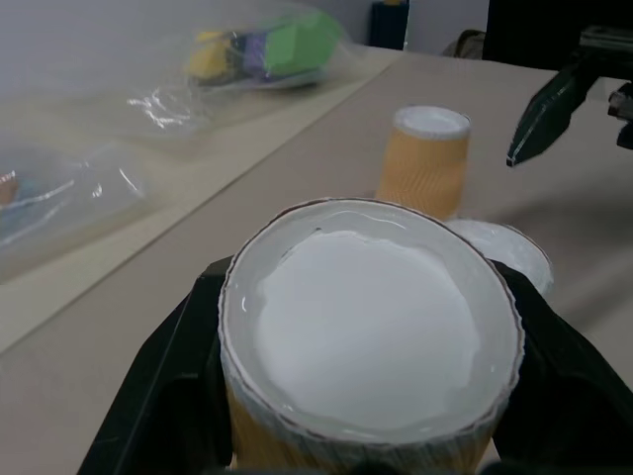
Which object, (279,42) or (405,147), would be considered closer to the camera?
(405,147)

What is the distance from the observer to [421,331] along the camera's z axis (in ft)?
0.21

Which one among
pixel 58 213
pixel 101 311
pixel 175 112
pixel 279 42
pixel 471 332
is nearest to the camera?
pixel 471 332

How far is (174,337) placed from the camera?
0.06 metres

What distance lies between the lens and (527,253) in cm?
16.5

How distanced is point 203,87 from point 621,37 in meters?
0.50

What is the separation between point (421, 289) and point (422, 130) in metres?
0.21

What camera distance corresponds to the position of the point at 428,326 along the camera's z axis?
2.55 inches

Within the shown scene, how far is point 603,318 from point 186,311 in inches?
10.12

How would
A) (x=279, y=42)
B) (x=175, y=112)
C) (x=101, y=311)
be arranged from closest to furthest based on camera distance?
(x=101, y=311) < (x=175, y=112) < (x=279, y=42)

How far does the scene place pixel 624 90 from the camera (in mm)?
202

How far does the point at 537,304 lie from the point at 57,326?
0.819 ft

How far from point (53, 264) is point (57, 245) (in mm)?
21

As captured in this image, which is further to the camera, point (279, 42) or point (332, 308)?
point (279, 42)

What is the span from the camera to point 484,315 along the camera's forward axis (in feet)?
0.21

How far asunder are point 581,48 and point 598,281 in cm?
14.9

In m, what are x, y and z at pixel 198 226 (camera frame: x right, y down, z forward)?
(-0.092, -0.011, 0.304)

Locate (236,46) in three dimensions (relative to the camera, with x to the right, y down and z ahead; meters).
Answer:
(-0.111, -0.271, 0.541)

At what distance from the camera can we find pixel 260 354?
0.06 metres

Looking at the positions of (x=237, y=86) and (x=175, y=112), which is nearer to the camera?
(x=175, y=112)

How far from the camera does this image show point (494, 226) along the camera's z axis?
0.581 feet

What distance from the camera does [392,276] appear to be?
0.07m

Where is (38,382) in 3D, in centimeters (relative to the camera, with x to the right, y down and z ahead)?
(-14.2, 7.3, 19.6)
